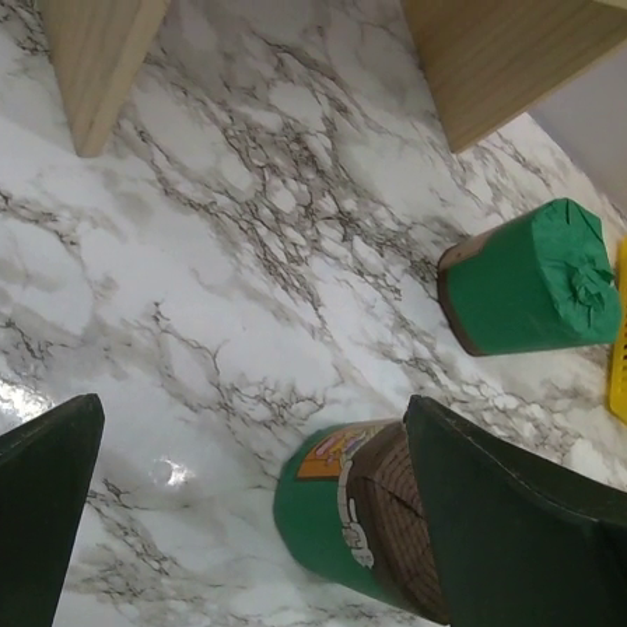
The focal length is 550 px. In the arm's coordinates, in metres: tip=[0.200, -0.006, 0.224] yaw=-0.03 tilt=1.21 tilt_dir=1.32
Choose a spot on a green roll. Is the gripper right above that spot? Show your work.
Green roll: pixel (528, 286)
Spot straight below the gripper: (85, 459)
Offset right in the image ≈ 0.305 m
Offset up in the image ≈ 0.138 m
Image right, in the arm's axes = (cos(yaw), sin(yaw)) = (cos(-0.03), sin(-0.03)) = (1.000, -0.030)
Image up, in the arm's axes = (-sin(yaw), cos(yaw)) = (0.030, 1.000)
Move = offset right × image right + offset up × image up = 0.305 × (1.000, -0.030) + 0.138 × (0.030, 1.000) = (0.309, 0.129) m
Target = tip + move = (0.200, -0.006) + (0.309, 0.129) = (0.509, 0.123) m
Length of the move = √(0.309² + 0.129²) = 0.335 m
Lined up (within 0.02 m)? 0.335 ≥ 0.02, so no
